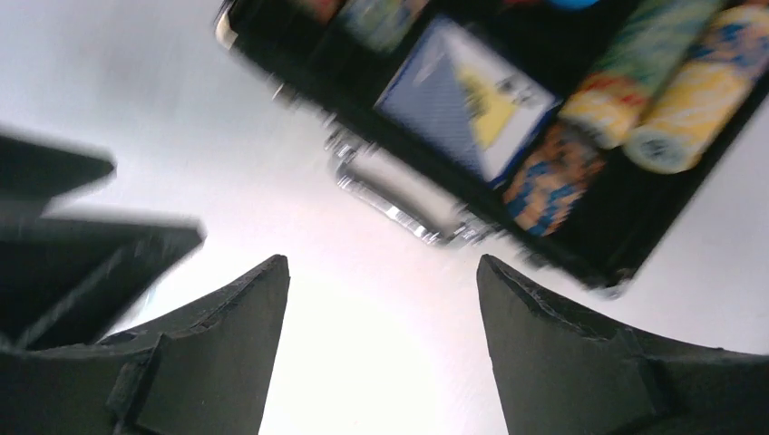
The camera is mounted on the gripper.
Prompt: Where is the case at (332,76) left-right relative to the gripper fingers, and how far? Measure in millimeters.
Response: To line the gripper up with the case at (332,76), it needs to move 31 mm to the left.

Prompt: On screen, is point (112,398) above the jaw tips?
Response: No.

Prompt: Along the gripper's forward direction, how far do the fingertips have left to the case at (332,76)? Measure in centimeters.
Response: In the gripper's forward direction, the gap from the tips to the case at (332,76) measures 13.2 cm.

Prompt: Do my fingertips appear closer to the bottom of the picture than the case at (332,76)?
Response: Yes.

